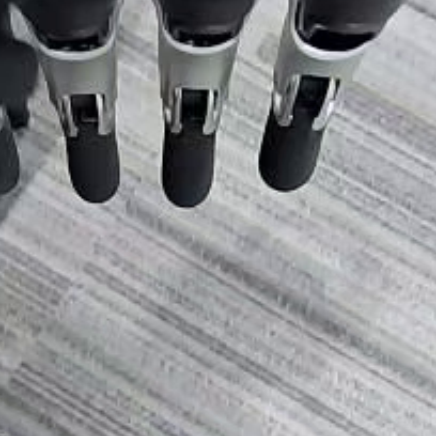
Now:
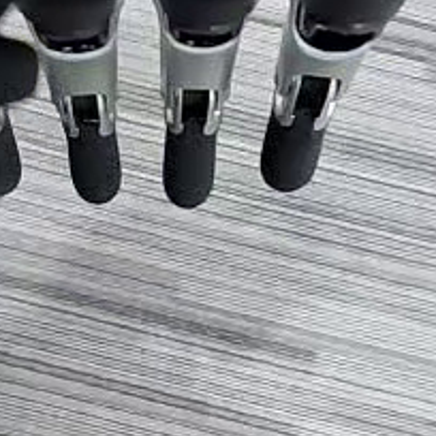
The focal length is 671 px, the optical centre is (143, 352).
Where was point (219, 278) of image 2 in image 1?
[368, 287]
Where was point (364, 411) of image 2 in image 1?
out of view
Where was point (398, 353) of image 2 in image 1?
out of view
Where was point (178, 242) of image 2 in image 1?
[338, 239]
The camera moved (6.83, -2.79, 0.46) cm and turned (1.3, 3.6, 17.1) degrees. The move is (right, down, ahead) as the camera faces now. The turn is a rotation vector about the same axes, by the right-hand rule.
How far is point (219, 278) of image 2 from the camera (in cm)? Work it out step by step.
Same point in image 1: (368, 287)
Lens distortion: small
With the camera's turn undone = (368, 287) rotated by (-1.3, -3.6, -17.1) degrees = (296, 247)
Shift in x = 296 - 219 = 77 px
Pixels from centre = 296 - 143 = 153 px
Depth = (focal length * move right - pixels from centre * move ahead) / shift = (671 * 6.83 - 153 * 0.46) / 77 = (4582.93 - 70.38) / 77 = 4512.55 / 77 = 58.6 cm
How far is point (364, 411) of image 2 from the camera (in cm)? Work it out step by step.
Same point in image 1: out of view, so can't triangulate
Estimated depth ≈ 57.6 cm
